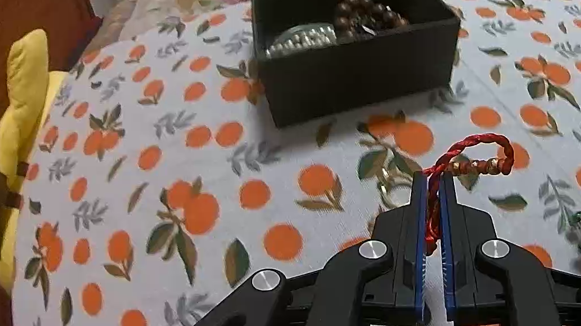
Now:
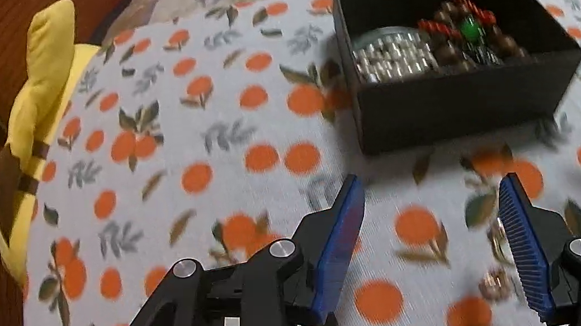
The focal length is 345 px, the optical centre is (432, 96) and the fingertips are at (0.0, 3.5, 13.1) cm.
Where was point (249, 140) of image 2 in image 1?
[189, 125]
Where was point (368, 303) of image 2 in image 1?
[273, 244]
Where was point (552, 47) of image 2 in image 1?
[437, 22]
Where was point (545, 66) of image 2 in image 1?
[422, 34]
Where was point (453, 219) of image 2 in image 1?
[347, 173]
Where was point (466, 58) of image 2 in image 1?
[358, 37]
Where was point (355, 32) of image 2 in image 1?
[276, 29]
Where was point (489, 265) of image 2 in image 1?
[377, 208]
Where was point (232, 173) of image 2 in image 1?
[176, 151]
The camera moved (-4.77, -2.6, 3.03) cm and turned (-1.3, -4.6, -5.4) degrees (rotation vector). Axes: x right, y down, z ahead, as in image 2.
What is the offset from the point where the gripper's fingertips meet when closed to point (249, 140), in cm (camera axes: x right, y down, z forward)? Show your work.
Same point in image 1: (189, 125)
Lens distortion: too large to triangulate
Depth by eye ≈ 18.2 cm
Right of the camera ≈ -10.8 cm
Down from the camera ≈ 2.6 cm
Offset = (right, down, depth) − fingertips = (-10.8, 2.6, 18.2) − (0.0, 3.5, 13.1) = (-10.8, -0.9, 5.1) cm
Between the fingers? no
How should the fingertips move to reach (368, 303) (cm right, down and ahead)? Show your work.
Same point in image 1: (273, 244)
Lens distortion: too large to triangulate
Depth by eye ≈ 13.0 cm
Right of the camera ≈ -2.8 cm
Down from the camera ≈ 9.1 cm
Offset = (right, down, depth) − fingertips = (-2.8, 9.1, 13.0) − (0.0, 3.5, 13.1) = (-2.8, 5.6, -0.1) cm
Between the fingers? no
